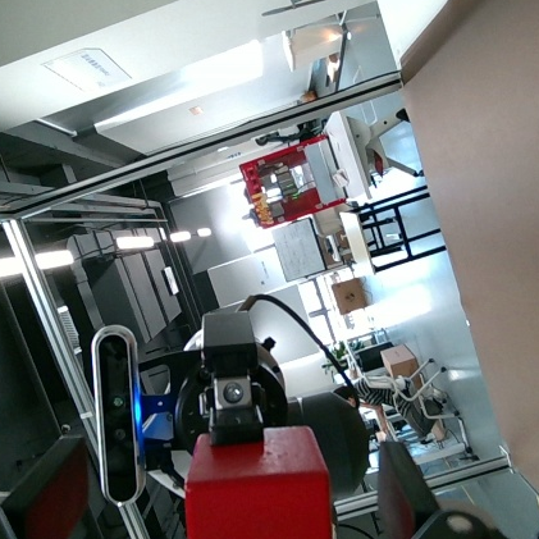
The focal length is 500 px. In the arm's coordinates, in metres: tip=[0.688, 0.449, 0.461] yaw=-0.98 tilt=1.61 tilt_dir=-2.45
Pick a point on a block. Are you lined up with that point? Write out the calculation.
Block: pixel (257, 501)
Spot straight below the gripper: (238, 452)
Offset right in the picture ≈ 0.011 m
Offset up in the picture ≈ 0.012 m (measured in the arm's xy plane; from this camera angle, the point appears below the landing spot)
Picture right, in the arm's axes = (cos(yaw), sin(yaw)) = (cos(-0.98), sin(-0.98)) = (0.557, -0.830)
Picture up, in the arm's axes = (-sin(yaw), cos(yaw)) = (0.830, 0.557)
Move = offset right * picture right + offset up * picture up = 0.011 * (0.557, -0.830) + 0.012 * (0.830, 0.557) = (0.016, -0.002) m
Target = tip + move = (0.688, 0.449) + (0.016, -0.002) = (0.704, 0.447) m
Distance to move = sqrt(0.016^2 + (-0.002)^2) = 0.016 m
Lined up (within 0.02 m)? 0.016 < 0.02, so yes
